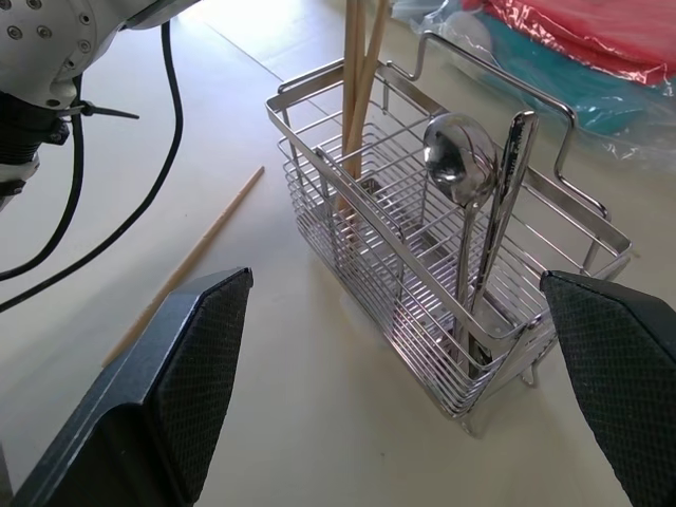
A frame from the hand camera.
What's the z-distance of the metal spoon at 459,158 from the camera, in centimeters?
Roughly 20 cm.
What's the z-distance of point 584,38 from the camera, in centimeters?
Roughly 41 cm.
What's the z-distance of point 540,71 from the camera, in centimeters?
Roughly 43 cm.
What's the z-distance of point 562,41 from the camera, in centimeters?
Roughly 42 cm.
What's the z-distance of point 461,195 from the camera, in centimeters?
Roughly 21 cm.
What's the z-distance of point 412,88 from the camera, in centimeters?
Roughly 27 cm.
